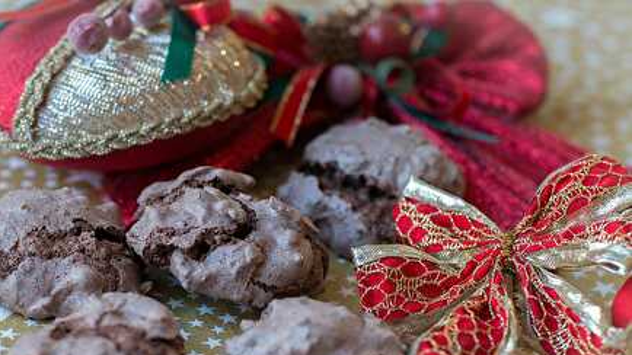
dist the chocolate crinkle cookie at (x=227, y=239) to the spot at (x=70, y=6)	10 centimeters
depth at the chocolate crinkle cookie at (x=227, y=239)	36 centimeters
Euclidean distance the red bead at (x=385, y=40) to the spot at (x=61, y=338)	16 centimeters
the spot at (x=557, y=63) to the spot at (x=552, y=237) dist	17 centimeters
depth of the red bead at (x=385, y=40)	44 centimeters
